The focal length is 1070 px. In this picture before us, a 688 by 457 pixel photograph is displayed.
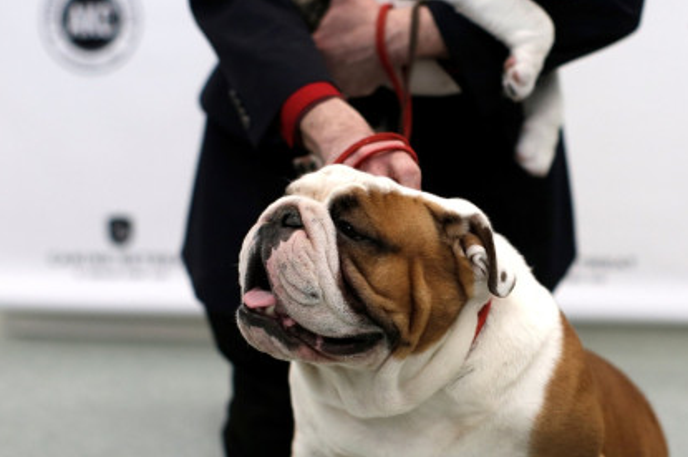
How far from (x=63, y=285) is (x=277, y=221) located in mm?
1785

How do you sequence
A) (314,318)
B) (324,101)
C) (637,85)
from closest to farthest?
(314,318) → (324,101) → (637,85)

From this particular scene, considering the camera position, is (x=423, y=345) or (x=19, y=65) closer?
(x=423, y=345)

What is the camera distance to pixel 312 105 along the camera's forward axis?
3.81 feet

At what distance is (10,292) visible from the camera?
2.61 metres

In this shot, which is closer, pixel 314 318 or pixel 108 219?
pixel 314 318

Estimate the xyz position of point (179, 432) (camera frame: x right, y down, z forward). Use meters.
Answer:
(-0.30, 0.37, 1.96)

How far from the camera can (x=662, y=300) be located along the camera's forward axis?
7.65 ft

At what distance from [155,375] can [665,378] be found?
1.10m

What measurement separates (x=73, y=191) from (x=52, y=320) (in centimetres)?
40

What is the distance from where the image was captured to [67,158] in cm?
253

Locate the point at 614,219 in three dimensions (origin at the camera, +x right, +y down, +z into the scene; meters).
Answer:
(0.60, -0.02, 2.35)

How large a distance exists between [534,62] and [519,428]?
1.58 ft

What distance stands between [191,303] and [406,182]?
5.05 ft

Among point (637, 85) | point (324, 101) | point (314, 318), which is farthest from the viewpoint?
point (637, 85)

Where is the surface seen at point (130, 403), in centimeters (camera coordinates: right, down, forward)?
(-42, 35, 216)

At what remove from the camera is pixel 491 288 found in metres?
0.94

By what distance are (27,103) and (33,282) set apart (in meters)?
0.42

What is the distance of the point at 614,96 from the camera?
2.30 metres

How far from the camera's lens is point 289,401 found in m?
1.55

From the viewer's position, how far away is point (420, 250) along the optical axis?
3.09 feet

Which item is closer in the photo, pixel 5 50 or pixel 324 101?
pixel 324 101

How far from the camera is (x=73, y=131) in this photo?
252 cm
